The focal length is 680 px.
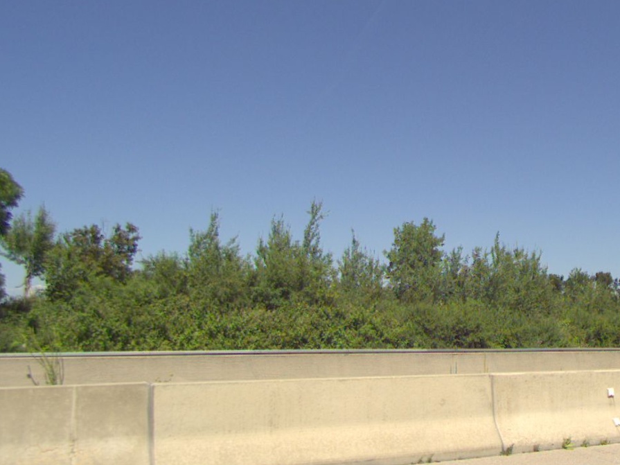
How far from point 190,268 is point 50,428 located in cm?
2854

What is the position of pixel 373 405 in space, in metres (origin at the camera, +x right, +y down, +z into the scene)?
(0.62, 1.65, 6.71)

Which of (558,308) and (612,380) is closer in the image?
(612,380)

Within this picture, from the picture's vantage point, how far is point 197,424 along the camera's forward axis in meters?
6.14

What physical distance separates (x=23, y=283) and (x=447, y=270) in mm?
22460

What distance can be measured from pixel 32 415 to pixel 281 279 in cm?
2887

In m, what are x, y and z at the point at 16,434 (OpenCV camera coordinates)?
(-2.23, 1.52, 5.71)

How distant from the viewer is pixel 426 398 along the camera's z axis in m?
6.90

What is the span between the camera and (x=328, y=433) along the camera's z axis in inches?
253

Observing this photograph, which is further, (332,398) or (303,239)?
(303,239)

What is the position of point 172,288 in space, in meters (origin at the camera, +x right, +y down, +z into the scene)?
(-5.96, 2.46, 32.24)

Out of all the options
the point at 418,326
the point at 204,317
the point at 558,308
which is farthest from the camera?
the point at 558,308

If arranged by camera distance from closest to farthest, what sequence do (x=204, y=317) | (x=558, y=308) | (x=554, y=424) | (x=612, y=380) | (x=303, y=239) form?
(x=554, y=424) → (x=612, y=380) → (x=204, y=317) → (x=303, y=239) → (x=558, y=308)

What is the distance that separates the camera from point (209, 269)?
3418 centimetres

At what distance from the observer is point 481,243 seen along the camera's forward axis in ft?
143

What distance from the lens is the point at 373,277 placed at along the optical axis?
142 feet

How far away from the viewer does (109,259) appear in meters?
34.1

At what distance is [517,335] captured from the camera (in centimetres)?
3568

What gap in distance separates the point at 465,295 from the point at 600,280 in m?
14.1

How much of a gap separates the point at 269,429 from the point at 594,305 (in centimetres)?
4170

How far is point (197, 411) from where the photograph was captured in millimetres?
6166

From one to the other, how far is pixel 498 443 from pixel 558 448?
668 millimetres
